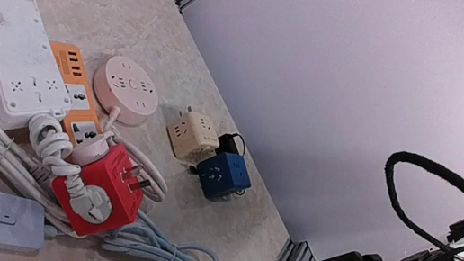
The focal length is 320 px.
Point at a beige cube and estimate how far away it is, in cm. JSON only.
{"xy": [192, 133], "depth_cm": 46.9}
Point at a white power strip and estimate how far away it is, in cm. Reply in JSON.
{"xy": [4, 43], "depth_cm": 22.8}
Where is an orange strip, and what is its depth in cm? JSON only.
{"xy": [71, 70], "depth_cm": 32.3}
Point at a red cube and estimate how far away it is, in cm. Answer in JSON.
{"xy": [123, 202], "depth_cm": 25.4}
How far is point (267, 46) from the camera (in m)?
0.745
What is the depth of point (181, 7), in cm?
79.7
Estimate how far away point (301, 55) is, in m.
0.718
